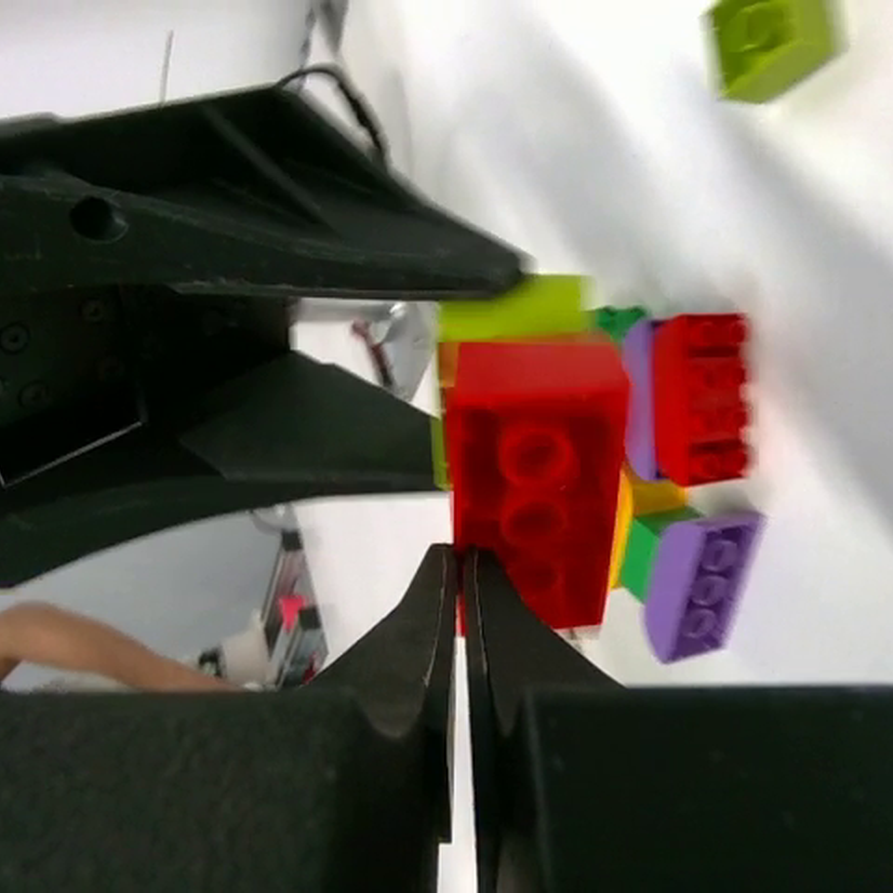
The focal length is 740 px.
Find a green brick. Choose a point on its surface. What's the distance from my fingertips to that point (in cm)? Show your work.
Where the fingertips would meet: pixel (461, 562), depth ≈ 14.9 cm
Green brick: pixel (769, 41), depth ≈ 23.2 cm
Forward = object depth - fingertip depth = 23.2 - 14.9 = 8.3 cm
Right of the fingertips ≈ 9.7 cm
Down from the fingertips ≈ -15.4 cm
Distance = √(forward² + right² + down²) = √(8.3² + 9.7² + (-15.4)²) = 20.0 cm
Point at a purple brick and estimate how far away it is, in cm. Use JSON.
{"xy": [704, 557], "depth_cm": 27.3}
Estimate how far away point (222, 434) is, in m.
0.185
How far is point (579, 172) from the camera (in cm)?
35.7
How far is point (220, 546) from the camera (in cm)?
164.7
